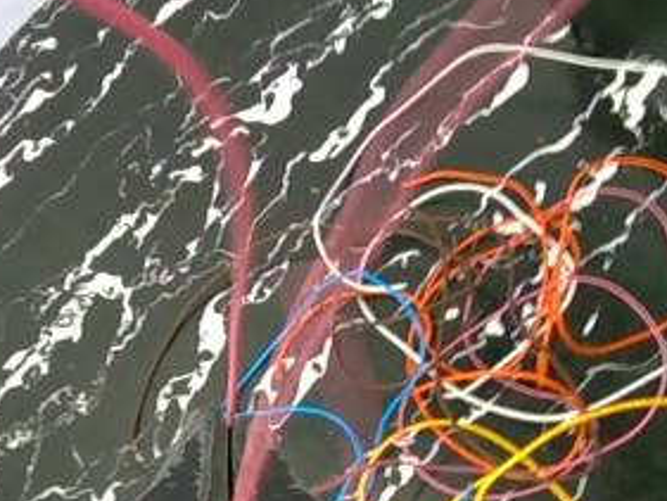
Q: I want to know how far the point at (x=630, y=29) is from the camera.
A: 415 mm from the camera.
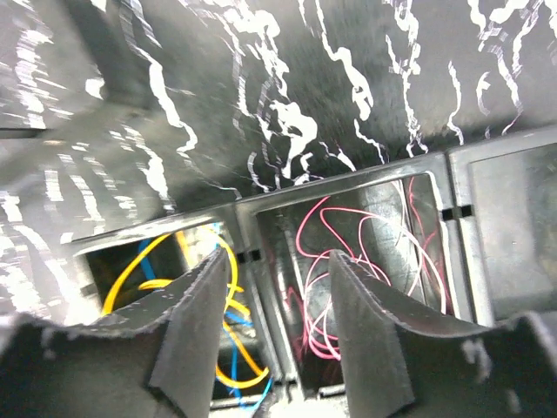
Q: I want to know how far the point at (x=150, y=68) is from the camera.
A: 268 mm from the camera.
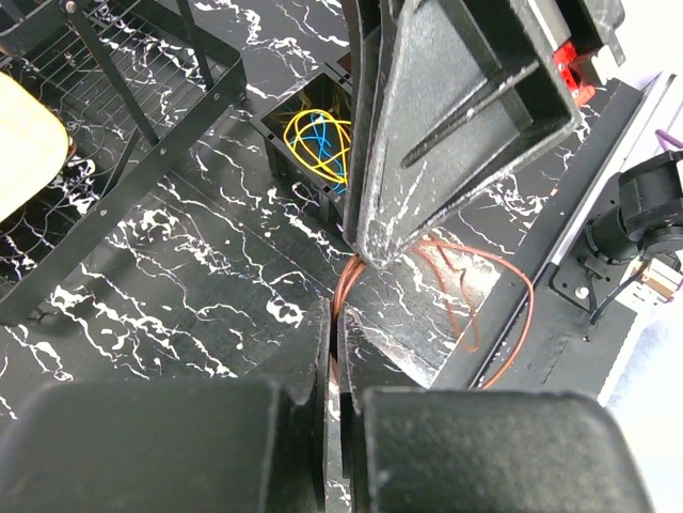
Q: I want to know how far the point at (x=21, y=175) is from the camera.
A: 453 mm from the camera.
